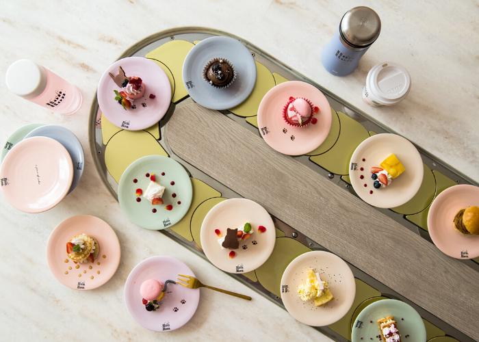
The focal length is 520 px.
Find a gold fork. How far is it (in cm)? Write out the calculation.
Location: (198, 284)
Edge pixels: (177, 278), (250, 298)
Apparent size = √((250 - 177)² + (298 - 278)²) = 76 px
Physical size ≈ 14.9 cm
Depth = focal length · physical size / apparent size = 520 · 14.9 / 76 = 101.9 cm
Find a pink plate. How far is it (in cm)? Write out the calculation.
Location: (287, 131)
Edge pixels: (271, 89), (314, 148)
Apparent size = √((314 - 271)² + (148 - 89)²) = 73 px
Physical size ≈ 14.6 cm
Depth = focal length · physical size / apparent size = 520 · 14.6 / 73 = 104.0 cm
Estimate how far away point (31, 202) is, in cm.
103.5
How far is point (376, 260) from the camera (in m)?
1.034
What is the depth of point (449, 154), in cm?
105.6
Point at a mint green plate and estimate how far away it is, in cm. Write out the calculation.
Location: (170, 195)
Edge pixels: (122, 211), (187, 174)
Apparent size = √((187 - 122)² + (211 - 174)²) = 75 px
Physical size ≈ 14.9 cm
Depth = focal length · physical size / apparent size = 520 · 14.9 / 75 = 103.3 cm
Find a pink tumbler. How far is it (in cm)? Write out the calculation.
Location: (42, 87)
Edge pixels: (7, 69), (80, 106)
Apparent size = √((80 - 7)² + (106 - 69)²) = 82 px
Physical size ≈ 15.6 cm
Depth = focal length · physical size / apparent size = 520 · 15.6 / 82 = 98.9 cm
